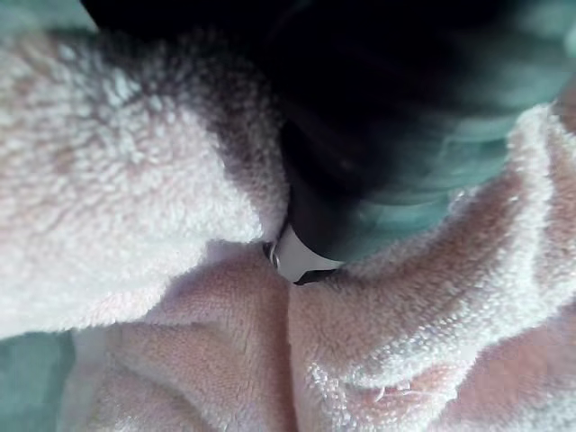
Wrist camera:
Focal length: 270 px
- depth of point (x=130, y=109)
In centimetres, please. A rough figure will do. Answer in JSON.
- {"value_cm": 6}
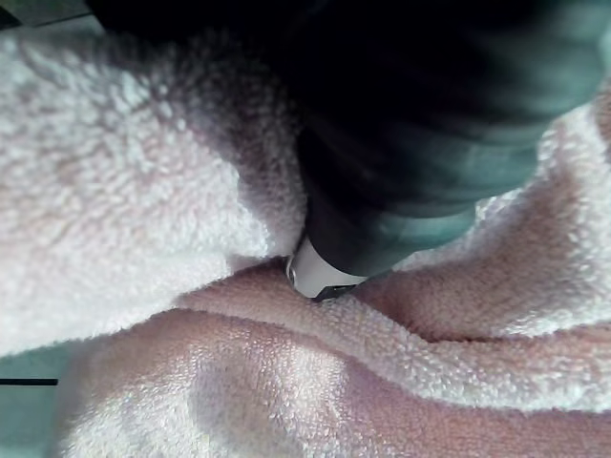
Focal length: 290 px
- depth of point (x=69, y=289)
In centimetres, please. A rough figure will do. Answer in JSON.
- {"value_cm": 7}
